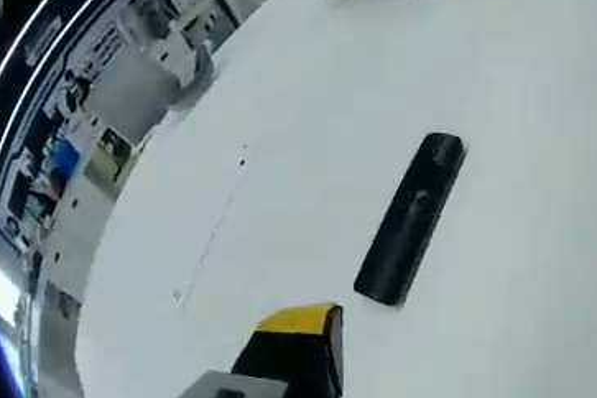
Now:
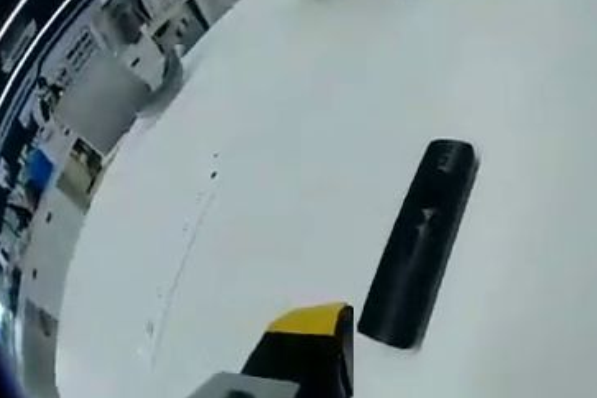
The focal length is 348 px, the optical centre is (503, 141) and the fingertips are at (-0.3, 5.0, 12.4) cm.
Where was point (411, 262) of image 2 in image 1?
[402, 234]
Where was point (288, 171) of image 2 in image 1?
[307, 161]
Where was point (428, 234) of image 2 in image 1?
[417, 212]
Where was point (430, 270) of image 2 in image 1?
[416, 242]
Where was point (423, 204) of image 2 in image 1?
[415, 187]
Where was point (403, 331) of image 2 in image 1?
[391, 290]
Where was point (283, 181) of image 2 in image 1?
[303, 169]
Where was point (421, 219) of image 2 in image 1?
[413, 199]
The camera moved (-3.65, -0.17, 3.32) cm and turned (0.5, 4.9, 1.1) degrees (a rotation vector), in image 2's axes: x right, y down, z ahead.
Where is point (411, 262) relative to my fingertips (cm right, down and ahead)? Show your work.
In image 1: (402, 234)
Lens distortion: small
With the camera's turn undone = (402, 234) rotated by (-0.5, -4.9, -1.1) degrees = (370, 242)
Parallax in x = 370 − 411 = -41 px
Pixels from centre = 370 − 503 = -133 px
Depth = (focal length × move right − pixels from centre × move ahead) / parallax = (348 × (-3.65) − (-133) × 3.32) / (-41) = (-1270.2 − (-441.56)) / (-41) = -828.64 / (-41) = 20.2 cm
Right of the camera ≈ -5.7 cm
Down from the camera ≈ 7.5 cm
Offset = (right, down, depth) − fingertips = (-5.7, 7.5, 20.2) − (-0.3, 5.0, 12.4) = (-5.4, 2.5, 7.8) cm
Between the fingers? no
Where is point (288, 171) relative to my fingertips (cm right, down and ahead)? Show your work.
In image 1: (307, 161)
Lens distortion: too large to triangulate
Depth ≈ 27.8 cm
Right of the camera ≈ -20.0 cm
Down from the camera ≈ 2.8 cm
Offset = (right, down, depth) − fingertips = (-20.0, 2.8, 27.8) − (-0.3, 5.0, 12.4) = (-19.7, -2.2, 15.4) cm
Between the fingers? no
